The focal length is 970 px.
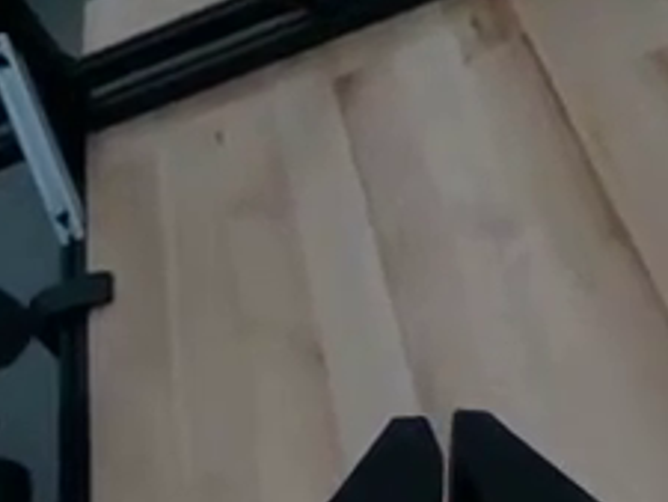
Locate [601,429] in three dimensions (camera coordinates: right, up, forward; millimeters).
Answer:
(131, -88, 472)

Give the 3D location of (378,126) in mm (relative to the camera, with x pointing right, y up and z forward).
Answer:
(30, 84, 657)

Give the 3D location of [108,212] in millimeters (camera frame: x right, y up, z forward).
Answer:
(-162, 27, 693)

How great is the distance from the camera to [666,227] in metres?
0.532

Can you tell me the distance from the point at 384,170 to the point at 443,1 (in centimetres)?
16.4

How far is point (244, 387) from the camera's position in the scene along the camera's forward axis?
0.558m

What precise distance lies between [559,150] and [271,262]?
191 millimetres

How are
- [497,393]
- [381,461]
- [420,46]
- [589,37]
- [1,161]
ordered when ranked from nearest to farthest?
[381,461]
[497,393]
[589,37]
[420,46]
[1,161]

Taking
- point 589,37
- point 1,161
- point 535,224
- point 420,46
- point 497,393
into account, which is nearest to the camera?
point 497,393

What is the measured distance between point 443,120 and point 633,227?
6.13 inches

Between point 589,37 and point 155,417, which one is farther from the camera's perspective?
point 589,37

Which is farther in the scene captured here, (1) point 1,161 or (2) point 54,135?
(1) point 1,161

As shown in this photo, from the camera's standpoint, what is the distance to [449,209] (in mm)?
591

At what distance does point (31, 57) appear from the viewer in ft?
2.303

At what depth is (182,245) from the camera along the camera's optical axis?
0.646 meters

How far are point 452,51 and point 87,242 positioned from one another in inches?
11.36

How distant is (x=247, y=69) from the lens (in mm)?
739

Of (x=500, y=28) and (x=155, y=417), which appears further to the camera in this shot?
(x=500, y=28)

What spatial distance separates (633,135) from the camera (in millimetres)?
580

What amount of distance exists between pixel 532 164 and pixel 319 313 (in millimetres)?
159

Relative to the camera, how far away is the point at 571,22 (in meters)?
0.658

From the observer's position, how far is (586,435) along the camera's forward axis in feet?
1.553

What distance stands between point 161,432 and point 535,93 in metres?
0.317
